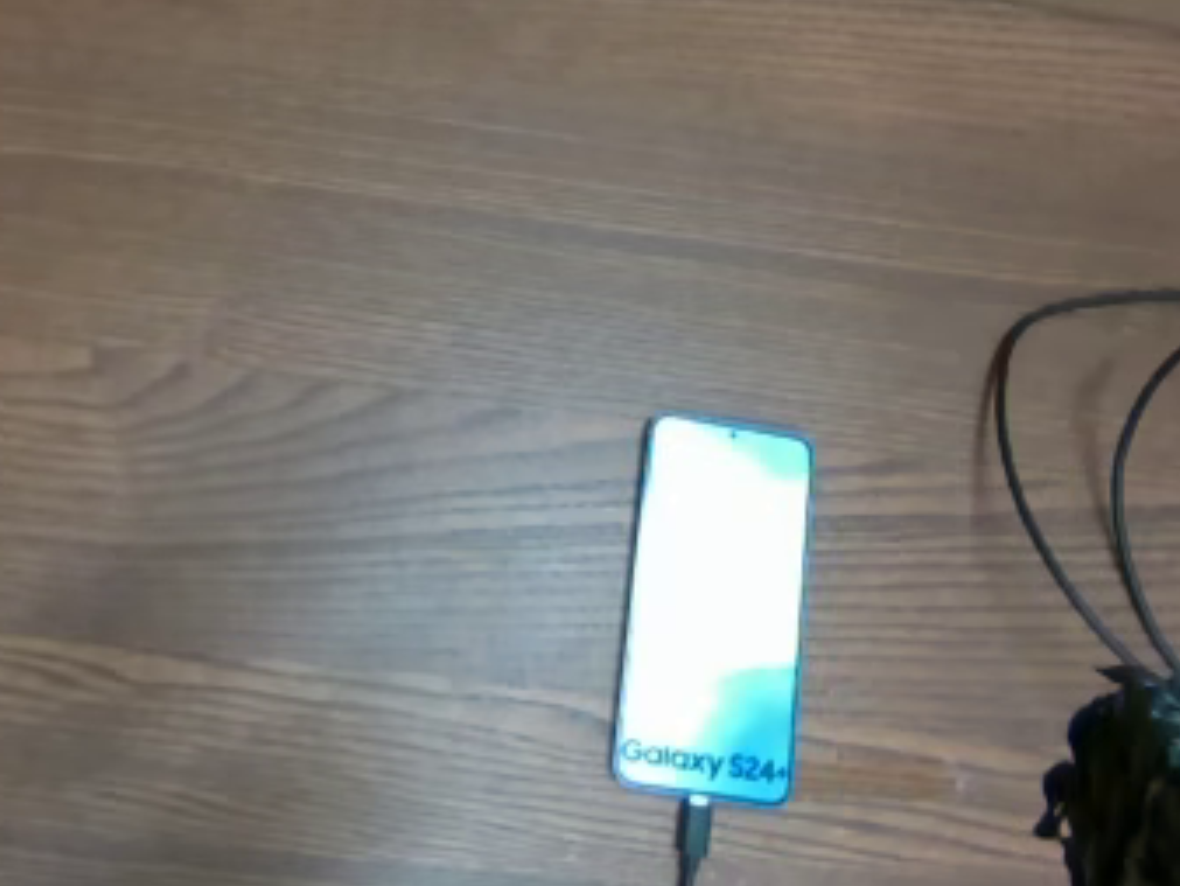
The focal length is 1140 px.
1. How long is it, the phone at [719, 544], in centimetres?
roughly 15.7 cm
